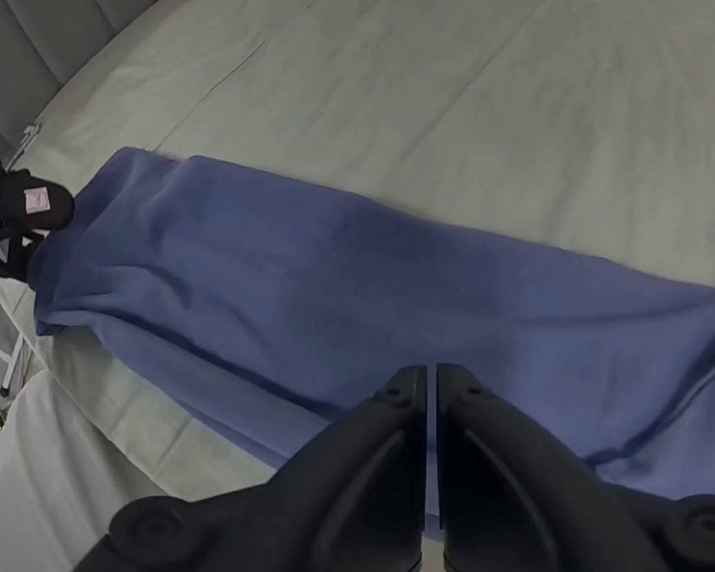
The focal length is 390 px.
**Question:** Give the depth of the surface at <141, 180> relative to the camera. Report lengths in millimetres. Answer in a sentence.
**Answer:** The z-distance from the camera to the surface at <141, 180> is 313 mm.

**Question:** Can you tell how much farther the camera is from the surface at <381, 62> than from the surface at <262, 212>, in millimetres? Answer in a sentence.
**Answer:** How much farther the surface at <381, 62> is than the surface at <262, 212> from the camera: 54 mm.

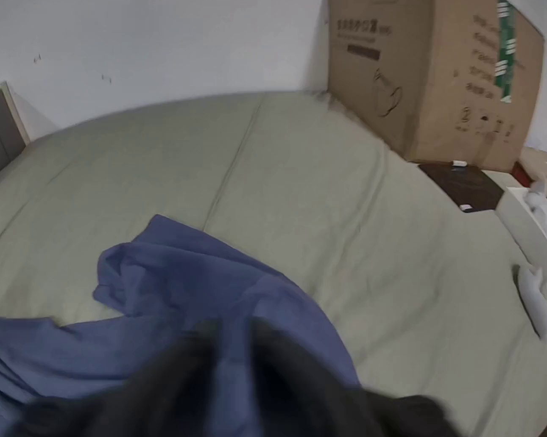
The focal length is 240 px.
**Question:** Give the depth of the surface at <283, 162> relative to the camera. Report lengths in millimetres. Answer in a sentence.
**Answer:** The z-distance from the camera to the surface at <283, 162> is 458 mm.

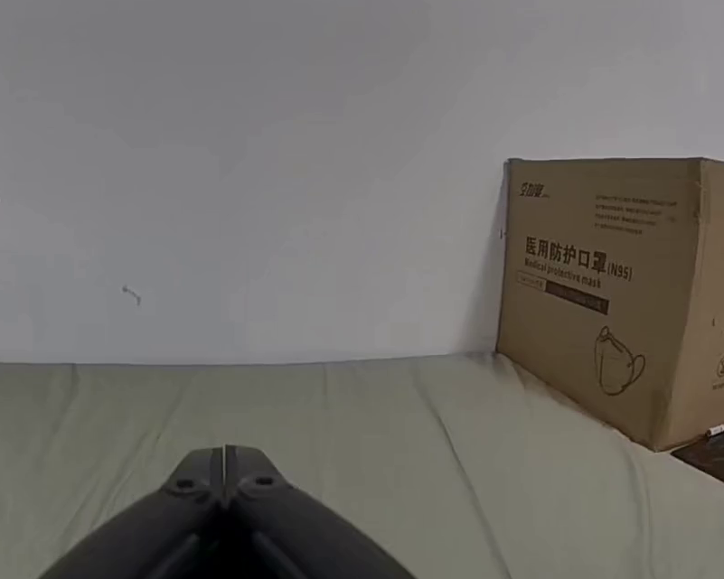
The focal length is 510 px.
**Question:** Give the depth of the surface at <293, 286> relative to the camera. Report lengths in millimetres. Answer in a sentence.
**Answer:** The z-distance from the camera to the surface at <293, 286> is 1179 mm.

